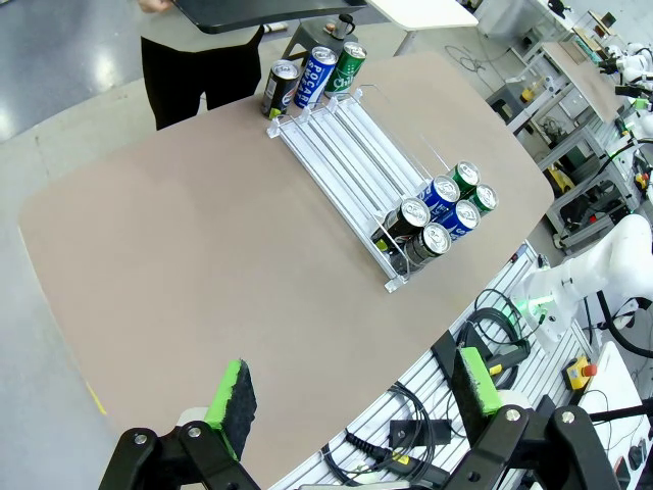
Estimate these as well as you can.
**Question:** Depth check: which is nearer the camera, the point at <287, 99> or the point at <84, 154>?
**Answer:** The point at <287, 99> is in front.

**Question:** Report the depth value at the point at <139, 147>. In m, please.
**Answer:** 0.580 m from the camera.

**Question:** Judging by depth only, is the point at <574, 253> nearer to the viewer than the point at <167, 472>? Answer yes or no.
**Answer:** No

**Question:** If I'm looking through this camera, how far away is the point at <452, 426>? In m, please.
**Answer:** 0.728 m or so.

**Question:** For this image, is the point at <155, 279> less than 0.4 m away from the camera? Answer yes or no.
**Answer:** No

